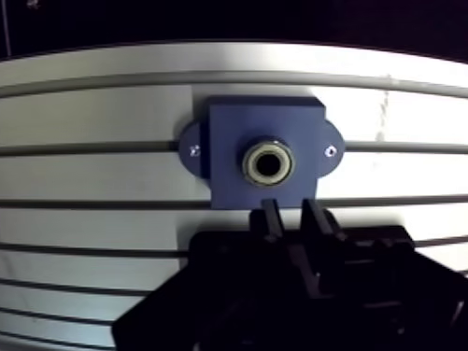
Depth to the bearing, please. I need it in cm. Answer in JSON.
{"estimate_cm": 22.7}
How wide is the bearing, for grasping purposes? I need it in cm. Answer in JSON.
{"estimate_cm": 3.3}
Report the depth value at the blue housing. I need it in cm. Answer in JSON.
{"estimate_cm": 22.8}
